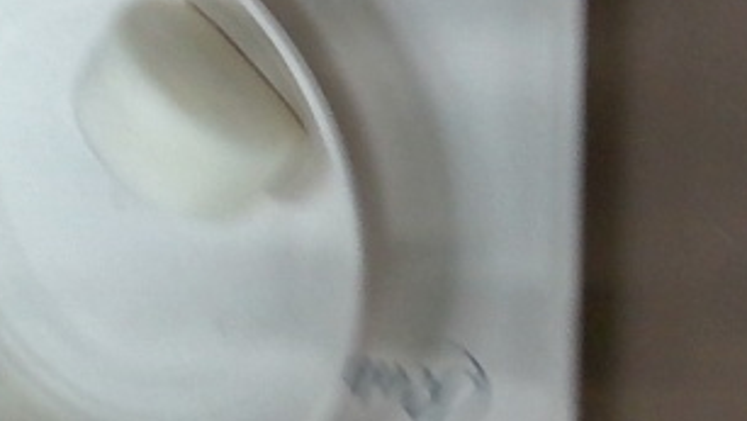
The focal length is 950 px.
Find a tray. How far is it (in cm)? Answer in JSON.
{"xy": [480, 105], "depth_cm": 25.4}
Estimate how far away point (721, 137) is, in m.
0.23
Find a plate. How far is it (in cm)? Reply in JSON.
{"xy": [69, 300], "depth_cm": 33.7}
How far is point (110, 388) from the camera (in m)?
0.34
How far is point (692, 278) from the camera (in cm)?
24.8
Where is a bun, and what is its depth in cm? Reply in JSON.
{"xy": [200, 115], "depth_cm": 27.6}
